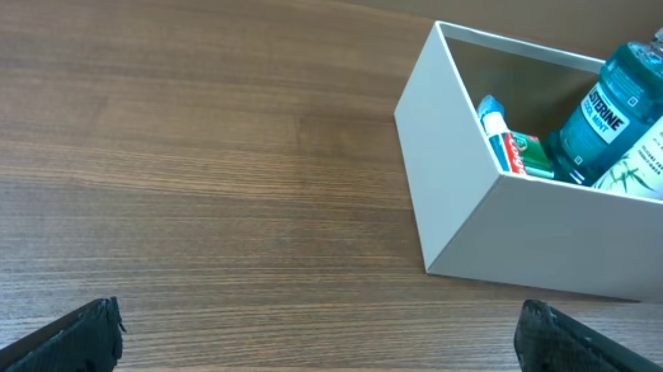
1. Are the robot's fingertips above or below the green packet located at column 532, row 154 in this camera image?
below
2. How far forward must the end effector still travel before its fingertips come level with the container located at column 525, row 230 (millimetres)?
140 mm
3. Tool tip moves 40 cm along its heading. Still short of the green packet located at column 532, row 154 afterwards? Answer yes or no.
no
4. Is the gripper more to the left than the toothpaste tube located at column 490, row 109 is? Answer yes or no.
yes
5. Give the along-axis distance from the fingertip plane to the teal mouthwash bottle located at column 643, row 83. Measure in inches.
9.1 in
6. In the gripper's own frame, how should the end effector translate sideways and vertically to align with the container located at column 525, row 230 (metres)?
right by 0.126 m; down by 0.070 m
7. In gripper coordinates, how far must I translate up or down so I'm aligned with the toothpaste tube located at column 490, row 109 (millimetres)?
down by 40 mm
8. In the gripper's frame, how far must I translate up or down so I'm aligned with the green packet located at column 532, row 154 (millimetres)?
down by 77 mm
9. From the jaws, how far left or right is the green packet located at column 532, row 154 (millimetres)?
right by 194 mm
